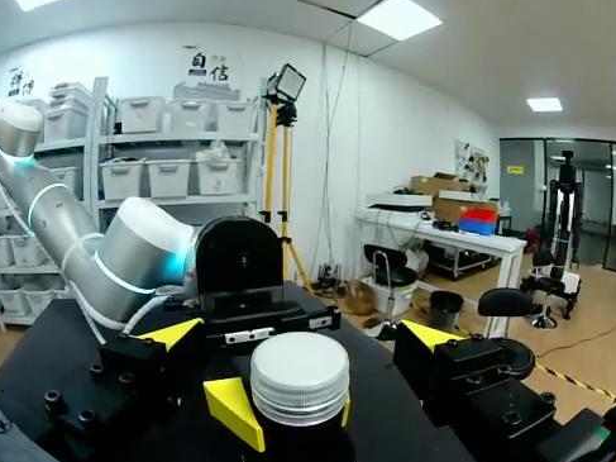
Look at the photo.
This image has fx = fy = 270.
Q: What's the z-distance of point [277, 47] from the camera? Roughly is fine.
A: 2.0 metres
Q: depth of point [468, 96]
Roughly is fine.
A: 3.0 metres
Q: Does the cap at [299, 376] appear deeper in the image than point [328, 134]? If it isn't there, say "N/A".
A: No
